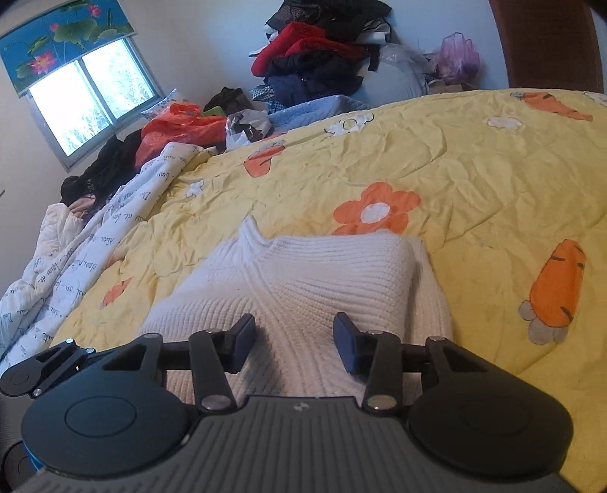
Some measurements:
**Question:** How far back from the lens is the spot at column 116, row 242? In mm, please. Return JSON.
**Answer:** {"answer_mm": 515}

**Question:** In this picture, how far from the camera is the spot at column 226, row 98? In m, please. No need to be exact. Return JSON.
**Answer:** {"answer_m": 2.28}

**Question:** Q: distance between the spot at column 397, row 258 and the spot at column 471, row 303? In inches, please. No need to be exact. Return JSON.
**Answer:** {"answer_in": 3}

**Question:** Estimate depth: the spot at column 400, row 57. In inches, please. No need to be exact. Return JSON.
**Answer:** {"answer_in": 50}

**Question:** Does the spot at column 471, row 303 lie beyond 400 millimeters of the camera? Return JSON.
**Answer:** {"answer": false}

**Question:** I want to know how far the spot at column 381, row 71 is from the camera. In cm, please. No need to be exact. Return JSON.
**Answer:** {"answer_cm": 133}

